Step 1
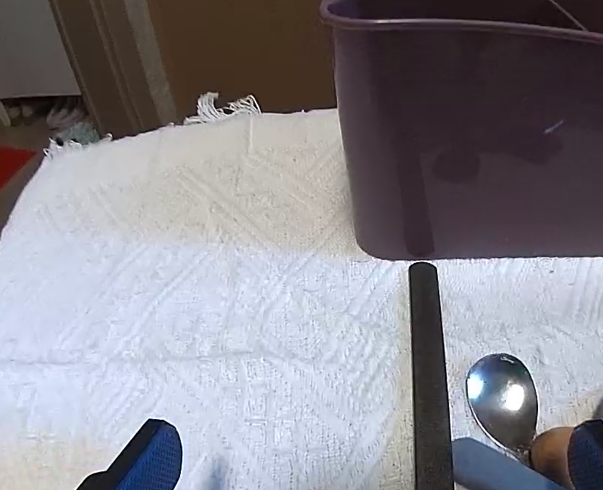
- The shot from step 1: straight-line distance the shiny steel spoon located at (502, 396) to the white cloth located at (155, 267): 6.5 inches.
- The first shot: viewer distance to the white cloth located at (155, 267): 8.5 inches.
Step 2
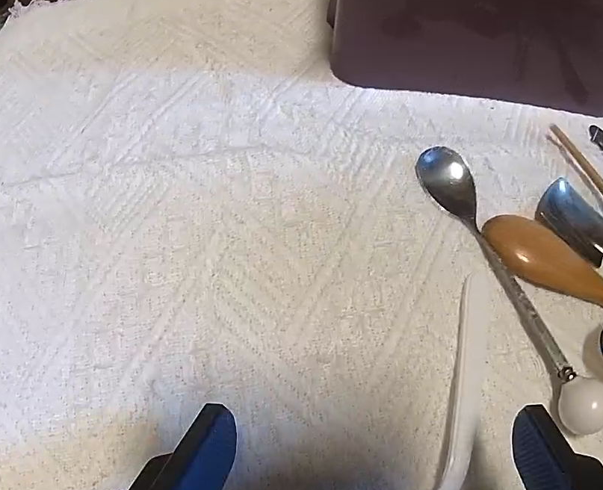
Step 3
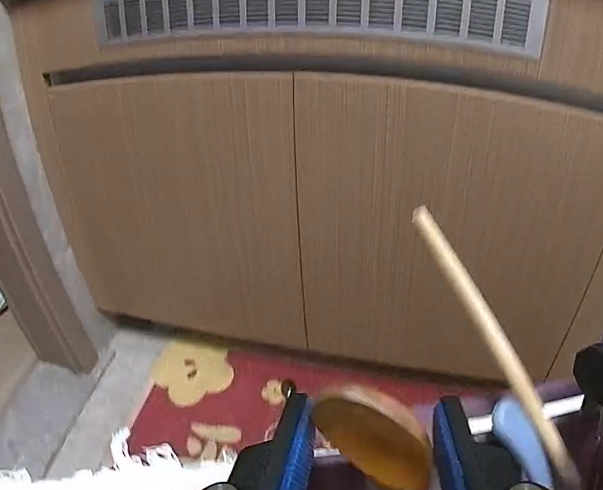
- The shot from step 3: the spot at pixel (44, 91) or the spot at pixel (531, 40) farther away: The spot at pixel (44, 91).
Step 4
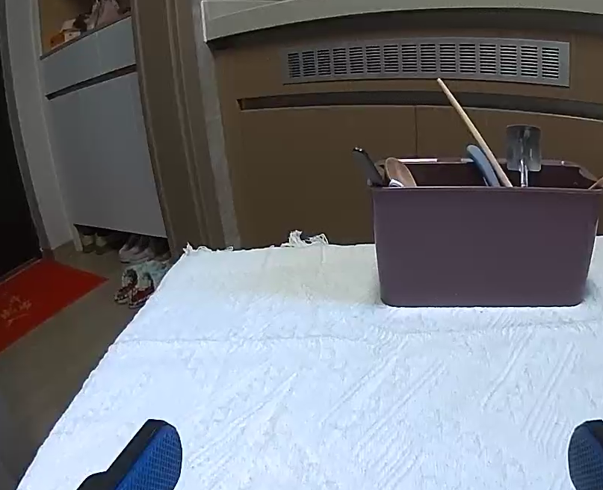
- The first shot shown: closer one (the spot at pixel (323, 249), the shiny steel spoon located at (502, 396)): The shiny steel spoon located at (502, 396).
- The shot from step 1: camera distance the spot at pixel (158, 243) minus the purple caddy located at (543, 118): 3.6 inches.
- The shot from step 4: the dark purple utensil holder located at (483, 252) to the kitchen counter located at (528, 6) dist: 21.9 inches.
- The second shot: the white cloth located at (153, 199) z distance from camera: 7.4 inches.
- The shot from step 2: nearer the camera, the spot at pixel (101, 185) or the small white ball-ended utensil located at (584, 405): The small white ball-ended utensil located at (584, 405).
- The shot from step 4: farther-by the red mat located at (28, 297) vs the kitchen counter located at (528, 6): 44.7 inches.
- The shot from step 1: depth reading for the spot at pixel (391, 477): 5.2 inches.
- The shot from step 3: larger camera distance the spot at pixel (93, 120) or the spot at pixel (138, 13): The spot at pixel (93, 120).
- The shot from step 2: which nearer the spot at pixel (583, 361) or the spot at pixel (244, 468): The spot at pixel (244, 468).
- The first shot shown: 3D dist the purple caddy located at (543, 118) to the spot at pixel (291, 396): 5.2 inches.
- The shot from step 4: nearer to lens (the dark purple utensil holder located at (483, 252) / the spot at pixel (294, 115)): The dark purple utensil holder located at (483, 252).
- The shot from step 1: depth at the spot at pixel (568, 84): 4.9 inches.
